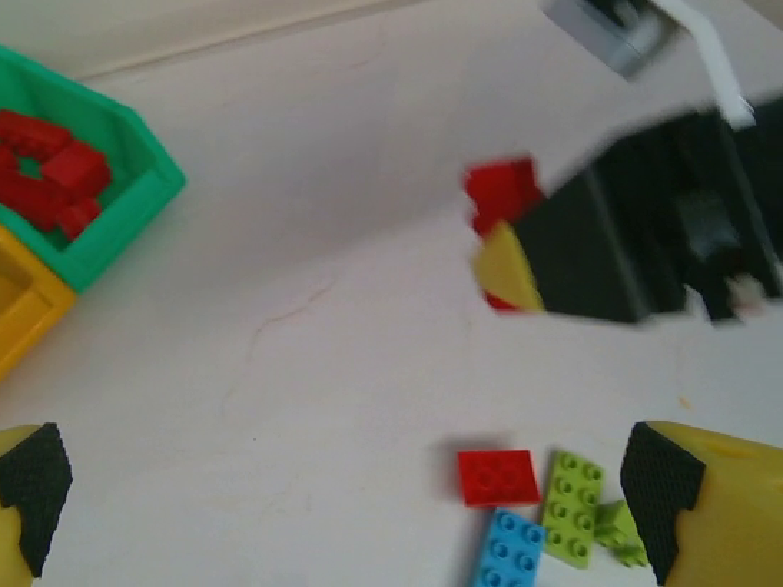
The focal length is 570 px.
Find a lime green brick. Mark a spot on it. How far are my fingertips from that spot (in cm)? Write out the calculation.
Where the fingertips would meet: at (340, 452), depth ≈ 9.4 cm
Lime green brick: at (570, 507), depth ≈ 35.2 cm
Ahead = object depth - fingertip depth = 35.2 - 9.4 = 25.8 cm
Right of the fingertips ≈ 14.9 cm
Down from the fingertips ≈ 13.2 cm
Straight-line distance = √(ahead² + right² + down²) = √(25.8² + 14.9² + 13.2²) = 32.6 cm
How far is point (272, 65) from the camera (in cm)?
55.8
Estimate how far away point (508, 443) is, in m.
0.381
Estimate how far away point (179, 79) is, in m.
0.538
